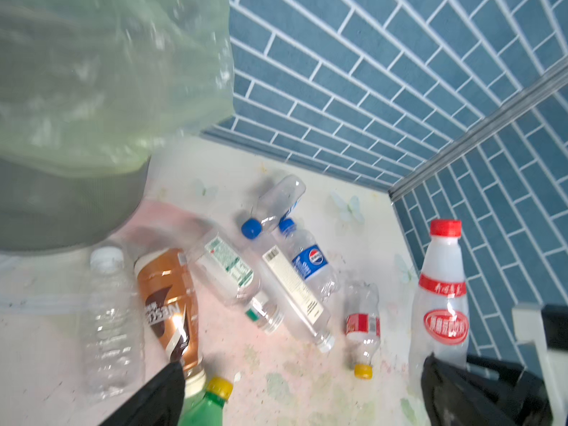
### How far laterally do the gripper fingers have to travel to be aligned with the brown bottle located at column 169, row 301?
15.3 centimeters left.

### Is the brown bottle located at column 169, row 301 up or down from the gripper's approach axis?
Down.

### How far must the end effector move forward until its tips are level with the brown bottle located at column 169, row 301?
16.0 centimeters.

